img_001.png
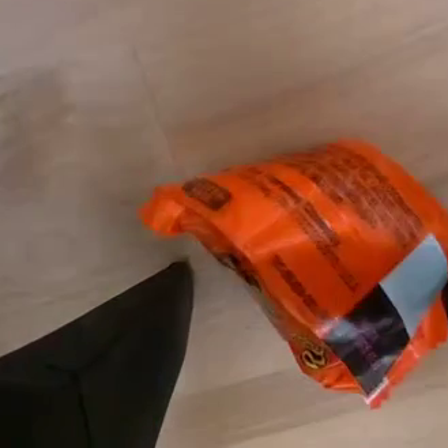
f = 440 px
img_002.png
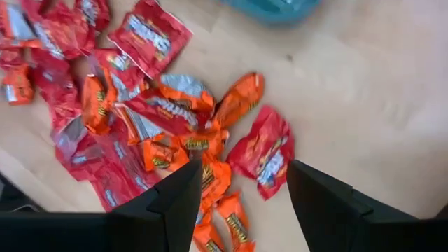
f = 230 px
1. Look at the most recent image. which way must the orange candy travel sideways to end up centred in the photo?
right
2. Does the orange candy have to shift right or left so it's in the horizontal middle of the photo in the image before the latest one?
left
